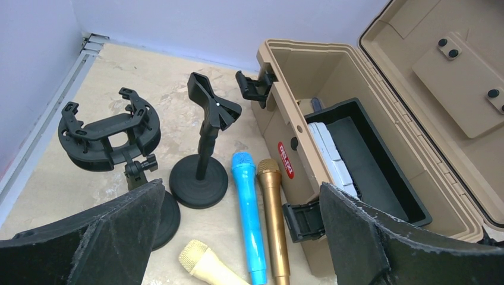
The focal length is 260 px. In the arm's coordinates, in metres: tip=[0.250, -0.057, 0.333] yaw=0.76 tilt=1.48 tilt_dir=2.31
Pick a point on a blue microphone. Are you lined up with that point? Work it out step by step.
Blue microphone: at (242, 161)
Going straight down, the gripper lands at: (201, 272)
Offset right in the image ≈ 0.052 m
Offset up in the image ≈ 0.192 m
Image right, in the arm's axes = (cos(yaw), sin(yaw)) = (cos(0.76), sin(0.76)) = (0.725, 0.689)
Image up, in the arm's axes = (-sin(yaw), cos(yaw)) = (-0.689, 0.725)
Move = offset right · image right + offset up · image up = 0.052 · (0.725, 0.689) + 0.192 · (-0.689, 0.725) = (-0.095, 0.175) m
Target = tip + move = (0.250, -0.057) + (-0.095, 0.175) = (0.155, 0.118) m
Distance to move = √((-0.095)² + 0.175²) = 0.199 m
Lined up (within 0.02 m)? 0.199 ≥ 0.02, so no
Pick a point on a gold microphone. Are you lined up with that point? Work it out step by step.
Gold microphone: at (268, 170)
Going straight down, the gripper lands at: (201, 272)
Offset right in the image ≈ 0.104 m
Offset up in the image ≈ 0.182 m
Image right, in the arm's axes = (cos(yaw), sin(yaw)) = (cos(0.76), sin(0.76)) = (0.725, 0.689)
Image up, in the arm's axes = (-sin(yaw), cos(yaw)) = (-0.689, 0.725)
Move = offset right · image right + offset up · image up = 0.104 · (0.725, 0.689) + 0.182 · (-0.689, 0.725) = (-0.050, 0.204) m
Target = tip + move = (0.250, -0.057) + (-0.050, 0.204) = (0.200, 0.147) m
Distance to move = √((-0.050)² + 0.204²) = 0.210 m
Lined up (within 0.02 m)? 0.210 ≥ 0.02, so no
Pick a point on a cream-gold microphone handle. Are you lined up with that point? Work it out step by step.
Cream-gold microphone handle: at (210, 270)
Going straight down, the gripper lands at: (201, 272)
Offset right in the image ≈ 0.013 m
Offset up in the image ≈ 0.003 m
Image right, in the arm's axes = (cos(yaw), sin(yaw)) = (cos(0.76), sin(0.76)) = (0.725, 0.689)
Image up, in the arm's axes = (-sin(yaw), cos(yaw)) = (-0.689, 0.725)
Move = offset right · image right + offset up · image up = 0.013 · (0.725, 0.689) + 0.003 · (-0.689, 0.725) = (0.007, 0.011) m
Target = tip + move = (0.250, -0.057) + (0.007, 0.011) = (0.257, -0.046) m
Distance to move = √(0.007² + 0.011²) = 0.013 m
Lined up (within 0.02 m)? 0.013 < 0.02, so yes
